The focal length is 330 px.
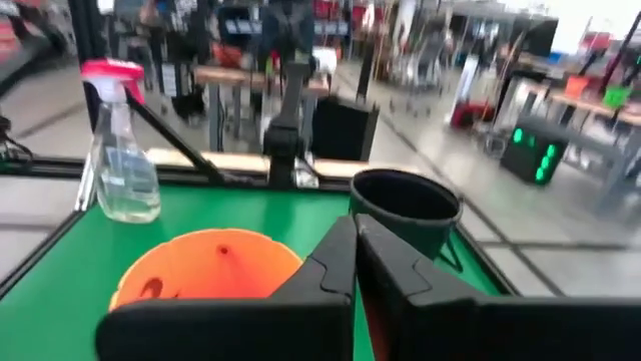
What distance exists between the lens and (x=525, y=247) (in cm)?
228.4

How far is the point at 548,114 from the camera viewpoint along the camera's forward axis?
376.5cm

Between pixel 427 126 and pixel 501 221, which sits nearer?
pixel 501 221

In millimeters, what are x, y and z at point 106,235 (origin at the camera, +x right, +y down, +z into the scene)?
(-355, 91, 539)

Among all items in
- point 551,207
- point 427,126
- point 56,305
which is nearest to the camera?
point 56,305

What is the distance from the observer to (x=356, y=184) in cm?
54.5

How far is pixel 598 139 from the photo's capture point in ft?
10.402

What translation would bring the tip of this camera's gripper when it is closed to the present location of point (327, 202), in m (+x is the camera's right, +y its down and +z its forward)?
(0.006, 0.030, 0.624)

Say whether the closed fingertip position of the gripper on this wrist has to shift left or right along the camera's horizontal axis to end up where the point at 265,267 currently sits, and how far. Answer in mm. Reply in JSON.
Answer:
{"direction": "left", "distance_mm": 73}

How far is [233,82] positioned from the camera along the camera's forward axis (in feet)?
6.576

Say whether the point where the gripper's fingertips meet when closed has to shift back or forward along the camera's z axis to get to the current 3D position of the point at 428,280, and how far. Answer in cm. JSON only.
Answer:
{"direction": "back", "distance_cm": 4.5}

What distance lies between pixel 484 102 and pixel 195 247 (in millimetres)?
4800

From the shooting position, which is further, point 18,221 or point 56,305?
point 18,221

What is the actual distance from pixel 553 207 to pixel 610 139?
99.4 cm

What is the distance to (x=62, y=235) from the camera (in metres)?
0.522

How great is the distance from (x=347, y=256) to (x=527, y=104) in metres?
4.792

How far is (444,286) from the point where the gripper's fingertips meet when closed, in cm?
4.9

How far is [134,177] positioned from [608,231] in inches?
135.25

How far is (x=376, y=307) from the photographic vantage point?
7.8cm

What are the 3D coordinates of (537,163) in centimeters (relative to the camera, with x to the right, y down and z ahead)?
(217.4, -16.5, 322.4)

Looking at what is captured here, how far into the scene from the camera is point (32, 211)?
0.568m

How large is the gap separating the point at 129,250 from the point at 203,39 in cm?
216.0

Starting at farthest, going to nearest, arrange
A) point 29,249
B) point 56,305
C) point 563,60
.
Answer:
1. point 563,60
2. point 29,249
3. point 56,305

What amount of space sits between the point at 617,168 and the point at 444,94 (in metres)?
2.390

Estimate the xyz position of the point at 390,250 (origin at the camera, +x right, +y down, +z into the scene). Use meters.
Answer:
(0.017, 0.017, 0.078)

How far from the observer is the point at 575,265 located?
2.152 meters
